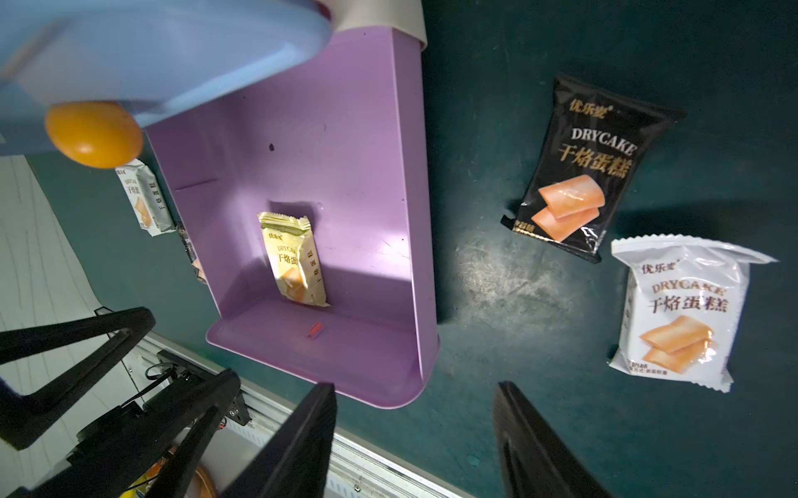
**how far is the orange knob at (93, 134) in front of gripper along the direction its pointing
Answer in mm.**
41 mm

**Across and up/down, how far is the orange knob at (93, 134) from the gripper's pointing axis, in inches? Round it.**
Left: 4 in; up: 3 in

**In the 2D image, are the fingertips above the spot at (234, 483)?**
Yes

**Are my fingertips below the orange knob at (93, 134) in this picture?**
Yes

